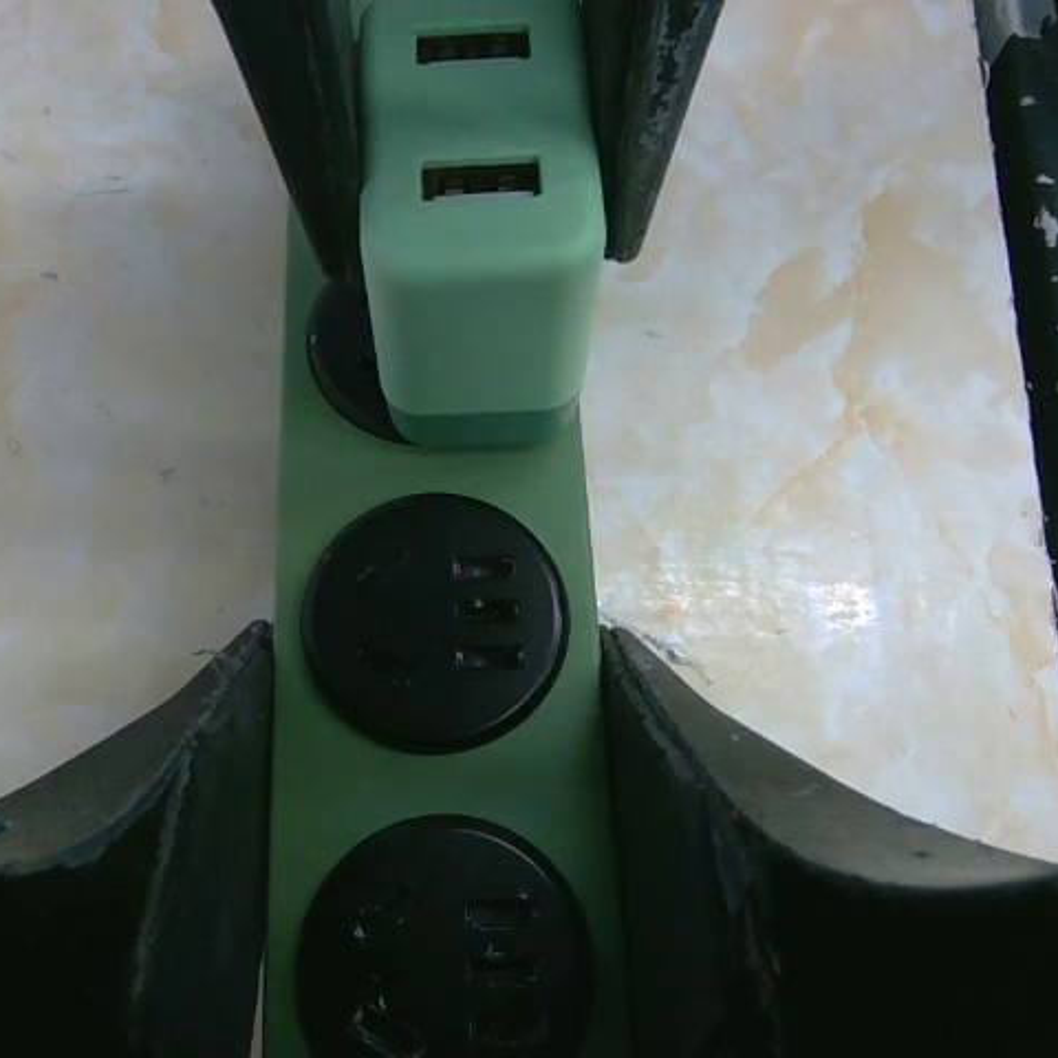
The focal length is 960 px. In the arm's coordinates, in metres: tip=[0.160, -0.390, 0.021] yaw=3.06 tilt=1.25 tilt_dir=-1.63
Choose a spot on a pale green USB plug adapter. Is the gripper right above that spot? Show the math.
Pale green USB plug adapter: pixel (483, 177)
Spot straight below the gripper: (443, 652)
Gap right in the picture ≈ 0.009 m
Gap up in the picture ≈ 0.035 m
Picture right, in the arm's axes = (cos(yaw), sin(yaw)) = (cos(3.06), sin(3.06)) = (-0.997, 0.082)
Picture up, in the arm's axes = (-sin(yaw), cos(yaw)) = (-0.082, -0.997)
Move = gap right × picture right + gap up × picture up = 0.009 × (-0.997, 0.082) + 0.035 × (-0.082, -0.997) = (-0.012, -0.034) m
Goal = tip + move = (0.160, -0.390) + (-0.012, -0.034) = (0.148, -0.424) m
Length of the move = √((-0.012)² + (-0.034)²) = 0.036 m
Lined up (within 0.02 m)? 0.036 ≥ 0.02, so no
